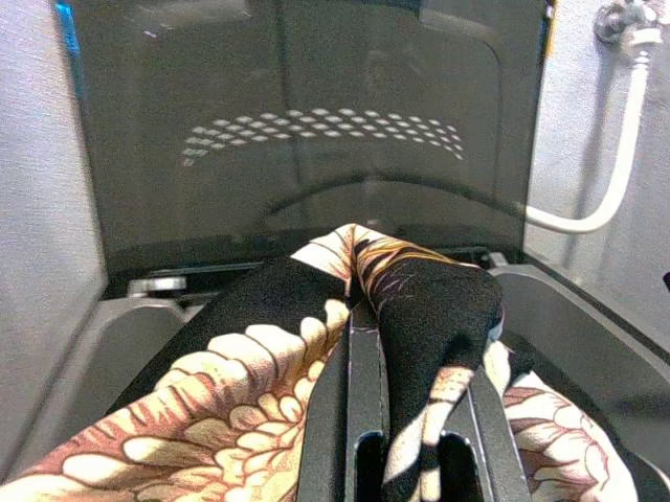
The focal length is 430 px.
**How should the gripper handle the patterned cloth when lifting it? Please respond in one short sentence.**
It should keep a firm hold on the cloth and lift it slowly so that the loose folds do not snag.

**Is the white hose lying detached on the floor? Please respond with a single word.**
No

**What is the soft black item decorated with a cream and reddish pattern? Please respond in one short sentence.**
It is a piece of patterned fabric, possibly a garment.

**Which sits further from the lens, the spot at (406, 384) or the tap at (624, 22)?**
tap at (624, 22)

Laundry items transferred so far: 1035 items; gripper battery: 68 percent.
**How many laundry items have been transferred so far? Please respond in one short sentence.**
So far, 1035 laundry items have been transferred.

